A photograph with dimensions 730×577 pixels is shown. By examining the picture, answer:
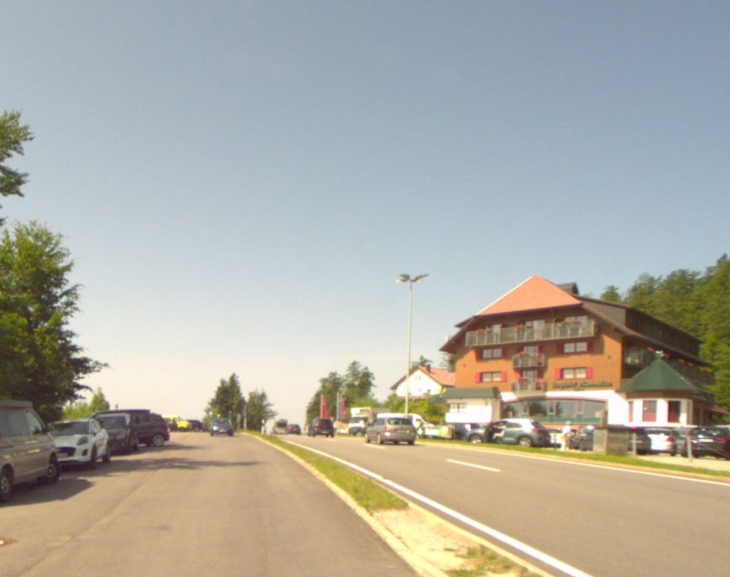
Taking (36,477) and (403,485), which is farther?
(403,485)

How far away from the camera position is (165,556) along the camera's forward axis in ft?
22.4

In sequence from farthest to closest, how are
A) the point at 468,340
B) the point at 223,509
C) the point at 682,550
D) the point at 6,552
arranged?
the point at 468,340
the point at 223,509
the point at 682,550
the point at 6,552

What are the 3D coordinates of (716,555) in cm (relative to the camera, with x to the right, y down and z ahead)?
(380, 304, 789)

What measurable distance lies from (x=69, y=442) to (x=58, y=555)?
34.9ft

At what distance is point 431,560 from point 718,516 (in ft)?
19.0

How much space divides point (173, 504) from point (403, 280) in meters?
34.8

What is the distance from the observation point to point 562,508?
1114 centimetres

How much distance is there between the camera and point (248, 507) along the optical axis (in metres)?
10.7

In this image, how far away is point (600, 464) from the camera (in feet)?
66.2

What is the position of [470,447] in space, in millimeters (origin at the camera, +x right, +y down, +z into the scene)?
(4462, 7119, 29540)

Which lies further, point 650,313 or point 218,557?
point 650,313

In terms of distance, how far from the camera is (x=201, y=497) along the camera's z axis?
11.8 meters

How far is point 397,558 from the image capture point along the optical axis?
7036 mm

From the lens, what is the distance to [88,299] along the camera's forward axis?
24.5 m

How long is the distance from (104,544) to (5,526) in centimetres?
247

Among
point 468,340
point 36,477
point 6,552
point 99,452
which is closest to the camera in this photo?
point 6,552

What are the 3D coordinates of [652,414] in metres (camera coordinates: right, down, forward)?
(27.55, 13.29, 72.19)

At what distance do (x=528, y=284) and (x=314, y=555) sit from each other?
3091 inches

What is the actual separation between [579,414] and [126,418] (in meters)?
63.1

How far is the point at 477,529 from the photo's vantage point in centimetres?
884

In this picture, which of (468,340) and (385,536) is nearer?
(385,536)

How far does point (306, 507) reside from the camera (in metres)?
10.8
